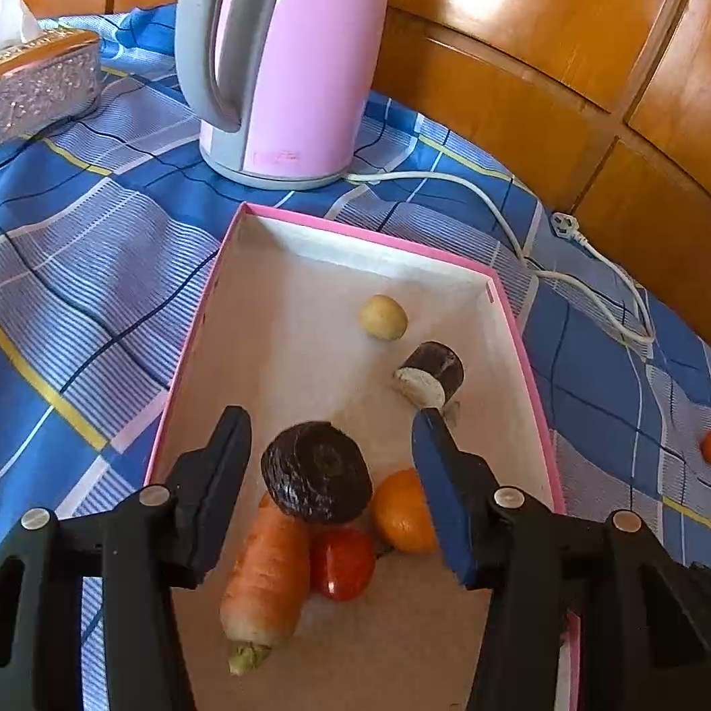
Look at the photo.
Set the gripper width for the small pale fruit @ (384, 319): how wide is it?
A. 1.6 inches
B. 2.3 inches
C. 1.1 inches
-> C. 1.1 inches
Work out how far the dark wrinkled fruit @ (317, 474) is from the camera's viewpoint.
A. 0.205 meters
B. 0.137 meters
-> B. 0.137 meters
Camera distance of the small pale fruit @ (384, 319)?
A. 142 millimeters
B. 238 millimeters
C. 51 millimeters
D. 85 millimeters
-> B. 238 millimeters
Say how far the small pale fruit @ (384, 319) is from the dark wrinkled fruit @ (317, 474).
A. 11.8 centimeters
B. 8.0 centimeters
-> A. 11.8 centimeters
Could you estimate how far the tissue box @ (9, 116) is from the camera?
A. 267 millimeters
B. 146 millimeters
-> A. 267 millimeters
